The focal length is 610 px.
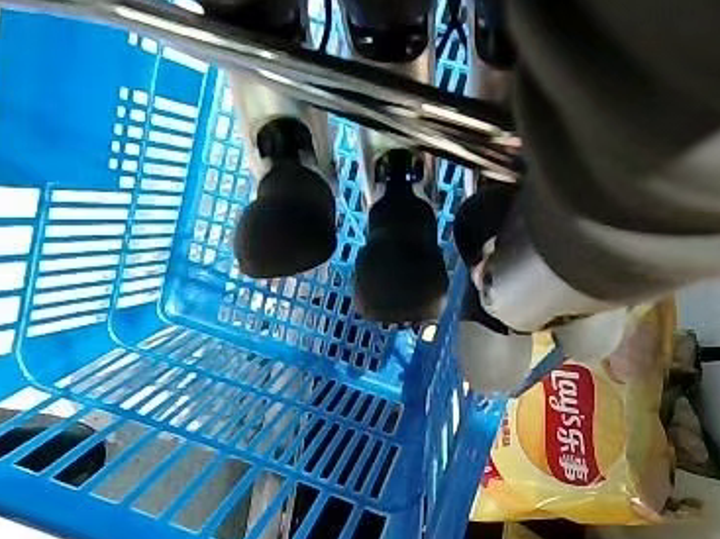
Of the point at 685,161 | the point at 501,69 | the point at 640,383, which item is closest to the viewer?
the point at 685,161

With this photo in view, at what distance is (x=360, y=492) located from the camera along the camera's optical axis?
0.888 ft

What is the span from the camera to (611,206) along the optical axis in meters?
0.07

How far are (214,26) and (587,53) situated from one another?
0.07 meters

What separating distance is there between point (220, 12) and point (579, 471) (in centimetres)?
39.2

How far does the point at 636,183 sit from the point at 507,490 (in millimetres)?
415

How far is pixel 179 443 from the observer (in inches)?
11.41

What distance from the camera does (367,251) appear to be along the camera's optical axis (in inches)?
5.51

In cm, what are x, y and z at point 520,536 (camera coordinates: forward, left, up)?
(52.2, -14.5, -24.1)

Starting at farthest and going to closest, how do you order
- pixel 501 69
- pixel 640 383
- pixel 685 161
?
pixel 640 383, pixel 501 69, pixel 685 161

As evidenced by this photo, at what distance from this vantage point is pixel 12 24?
24.1cm

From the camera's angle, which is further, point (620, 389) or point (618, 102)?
point (620, 389)

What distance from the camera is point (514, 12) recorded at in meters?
0.06

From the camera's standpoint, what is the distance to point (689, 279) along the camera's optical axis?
0.253 feet

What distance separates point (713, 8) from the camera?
0.160ft

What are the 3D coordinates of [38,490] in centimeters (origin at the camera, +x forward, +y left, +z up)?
(22.3, 11.6, -8.0)

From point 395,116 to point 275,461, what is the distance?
232mm

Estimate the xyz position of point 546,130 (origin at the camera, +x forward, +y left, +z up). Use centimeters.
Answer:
(6.8, -2.1, 1.5)

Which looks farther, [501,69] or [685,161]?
[501,69]

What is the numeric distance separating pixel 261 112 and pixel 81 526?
0.16m

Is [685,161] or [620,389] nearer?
[685,161]

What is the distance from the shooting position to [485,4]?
3.73 inches

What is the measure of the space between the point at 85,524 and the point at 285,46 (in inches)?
7.26
